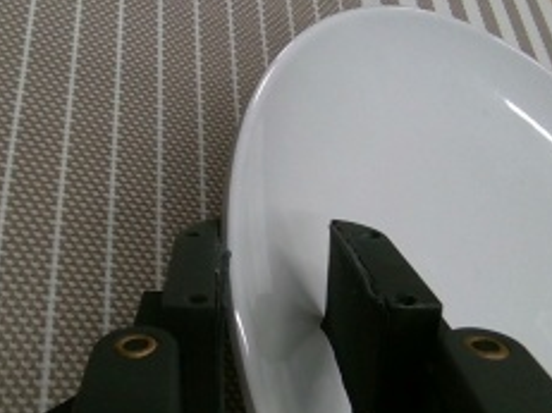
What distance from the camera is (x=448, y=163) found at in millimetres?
186

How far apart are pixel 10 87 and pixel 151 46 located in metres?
0.046

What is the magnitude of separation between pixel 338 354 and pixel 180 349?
0.110 feet

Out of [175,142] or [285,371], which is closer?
[285,371]

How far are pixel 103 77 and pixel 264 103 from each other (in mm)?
53

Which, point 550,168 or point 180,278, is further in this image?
point 550,168

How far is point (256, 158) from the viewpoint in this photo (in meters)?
0.119

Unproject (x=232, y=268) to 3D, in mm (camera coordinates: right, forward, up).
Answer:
(-8, 92, -11)

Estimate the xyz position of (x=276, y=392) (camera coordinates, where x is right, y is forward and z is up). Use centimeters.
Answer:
(0.0, 8.7, -3.2)

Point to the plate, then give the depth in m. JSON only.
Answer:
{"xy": [469, 177], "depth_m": 0.188}

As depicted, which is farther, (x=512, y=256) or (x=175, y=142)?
(x=512, y=256)

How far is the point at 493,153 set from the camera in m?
0.199

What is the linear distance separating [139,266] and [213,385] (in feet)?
0.198

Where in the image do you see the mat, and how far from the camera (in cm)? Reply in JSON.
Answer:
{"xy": [37, 130], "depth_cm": 13.1}

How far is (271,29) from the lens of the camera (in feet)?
0.633

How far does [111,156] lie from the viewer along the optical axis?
0.455 feet

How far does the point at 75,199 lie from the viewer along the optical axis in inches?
5.05

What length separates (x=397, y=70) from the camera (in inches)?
7.25

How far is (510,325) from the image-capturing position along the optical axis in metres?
0.167
